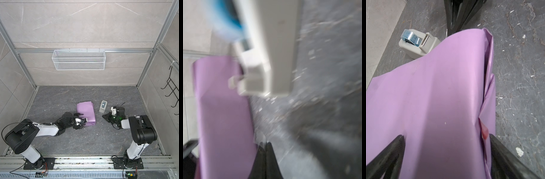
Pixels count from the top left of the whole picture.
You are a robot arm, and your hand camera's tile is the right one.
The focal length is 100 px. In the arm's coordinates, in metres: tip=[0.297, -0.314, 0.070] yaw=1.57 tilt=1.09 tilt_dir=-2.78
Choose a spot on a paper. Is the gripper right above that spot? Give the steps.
Paper: pixel (434, 92)
Going straight down, the gripper lands at: (444, 142)
Error right in the image ~ 0.005 m (measured parallel to the ground, though from here the point appears left of the landing spot)
Error up in the image ~ 0.038 m
Image right, in the arm's axes = (cos(yaw), sin(yaw)) = (cos(1.57), sin(1.57)) = (0.001, 1.000)
Image up, in the arm's axes = (-sin(yaw), cos(yaw)) = (-1.000, 0.001)
Move = error right * image right + error up * image up = 0.005 * (0.001, 1.000) + 0.038 * (-1.000, 0.001) = (-0.038, 0.005) m
Goal = tip + move = (0.297, -0.314) + (-0.038, 0.005) = (0.259, -0.309) m
Distance to move = sqrt((-0.038)**2 + 0.005**2) = 0.038 m
Lined up (within 0.02 m)? 0.038 >= 0.02, so no
